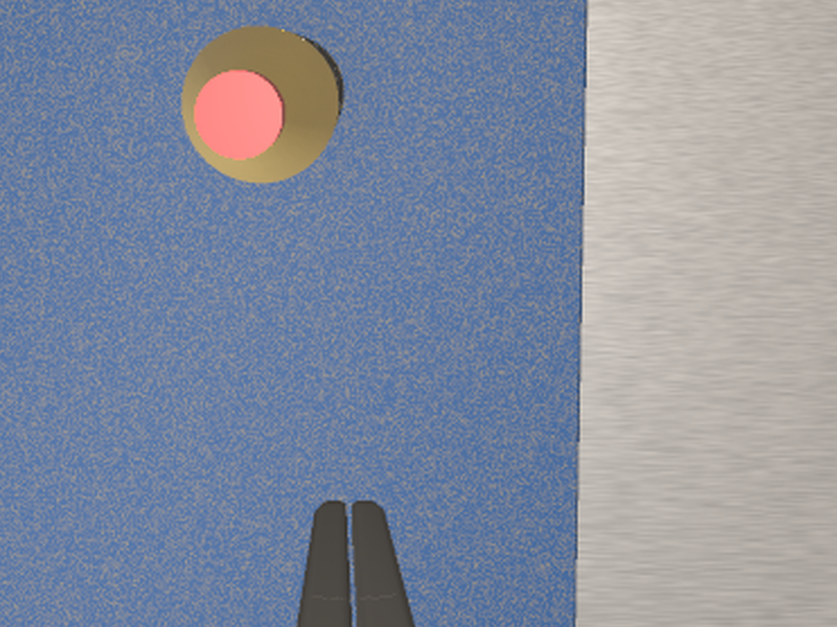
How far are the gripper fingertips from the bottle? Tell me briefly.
Distance from the fingertips to the bottle: 18.1 cm.
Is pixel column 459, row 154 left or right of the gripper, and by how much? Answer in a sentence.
Laterally, pixel column 459, row 154 lies away from the gripper tips by 7.8 cm right.
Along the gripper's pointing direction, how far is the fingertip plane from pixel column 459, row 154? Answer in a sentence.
Ignoring sideways offset, pixel column 459, row 154 is ahead of the fingertips along the gripper's axis by 34.4 cm.
